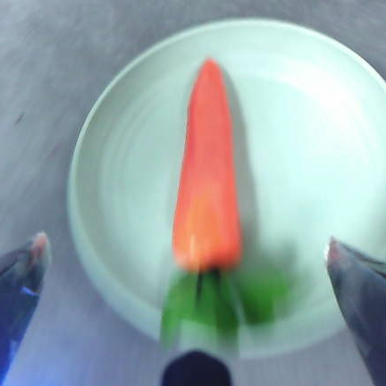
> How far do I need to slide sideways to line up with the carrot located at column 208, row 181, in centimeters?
Right 1.0 cm
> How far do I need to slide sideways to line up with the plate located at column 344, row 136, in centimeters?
Right 9.2 cm
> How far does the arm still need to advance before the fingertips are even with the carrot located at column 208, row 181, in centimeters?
Around 8.7 cm
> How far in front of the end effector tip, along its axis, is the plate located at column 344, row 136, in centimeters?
Around 11.7 cm
